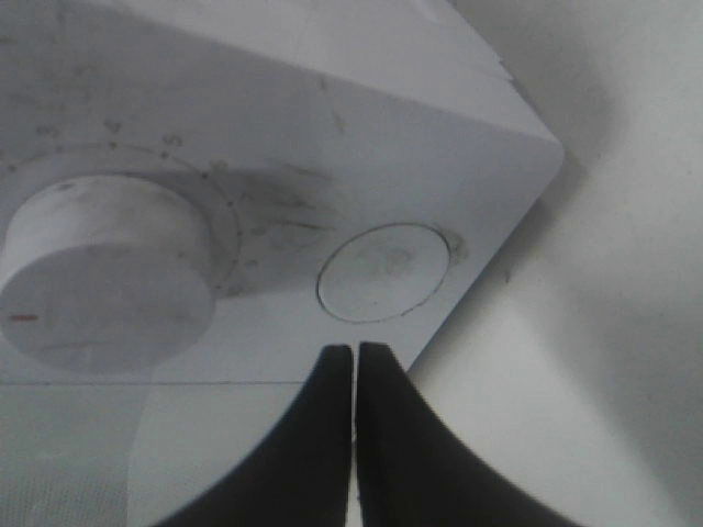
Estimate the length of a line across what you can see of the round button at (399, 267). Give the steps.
Physical span ≈ 3.6 cm
Opposite edges: (319, 299), (450, 247)
Apparent span = √((450 - 319)² + (299 - 247)²) = 141 px
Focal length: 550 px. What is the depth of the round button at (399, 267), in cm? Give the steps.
Depth = focal length · physical span / apparent span = 550 · 3.6 / 141 = 14.0 cm
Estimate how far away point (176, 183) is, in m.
0.103
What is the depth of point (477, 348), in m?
0.173
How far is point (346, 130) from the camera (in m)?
0.107
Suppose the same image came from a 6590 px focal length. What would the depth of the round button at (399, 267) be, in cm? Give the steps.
Depth = focal length · physical span / apparent span = 6590 · 3.6 / 141 = 168.3 cm
